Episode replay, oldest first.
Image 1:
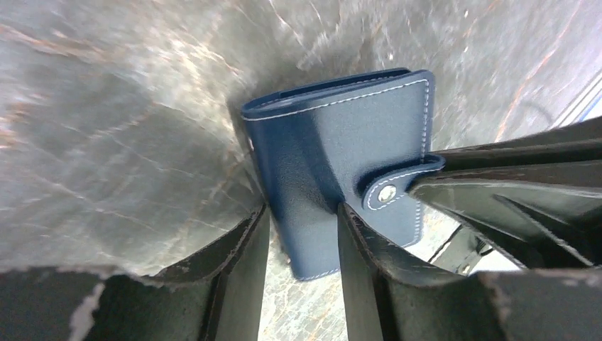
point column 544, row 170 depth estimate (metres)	0.121
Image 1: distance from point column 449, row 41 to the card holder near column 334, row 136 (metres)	0.124
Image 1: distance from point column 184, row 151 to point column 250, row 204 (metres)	0.042
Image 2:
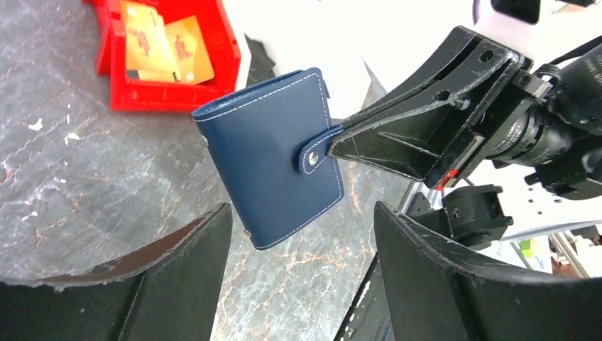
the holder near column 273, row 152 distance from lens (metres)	0.181
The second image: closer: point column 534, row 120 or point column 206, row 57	point column 534, row 120
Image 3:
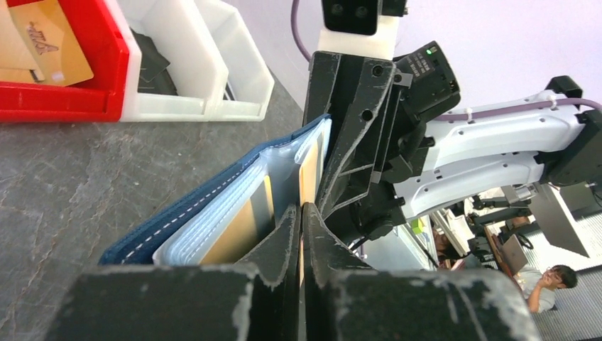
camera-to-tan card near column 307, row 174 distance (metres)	0.148
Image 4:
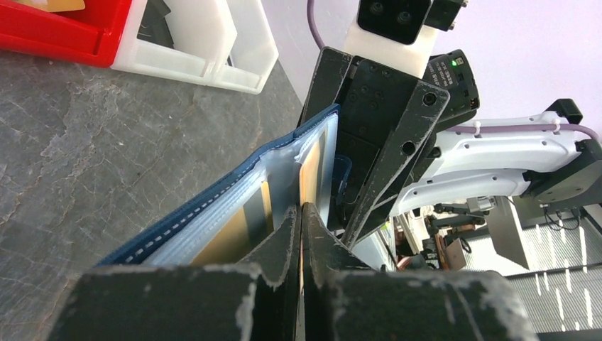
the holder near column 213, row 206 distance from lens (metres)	0.095
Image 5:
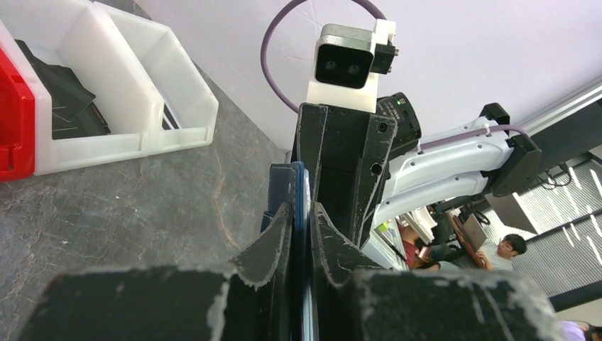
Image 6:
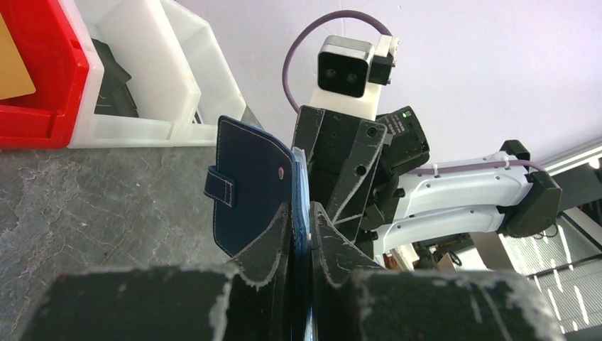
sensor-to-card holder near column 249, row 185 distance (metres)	0.188
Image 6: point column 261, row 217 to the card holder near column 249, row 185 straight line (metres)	0.021
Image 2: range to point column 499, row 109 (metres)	0.199
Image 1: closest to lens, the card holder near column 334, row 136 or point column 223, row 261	point column 223, row 261
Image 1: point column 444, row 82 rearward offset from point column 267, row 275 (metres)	0.034
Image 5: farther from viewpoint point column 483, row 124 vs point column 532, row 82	point column 532, row 82
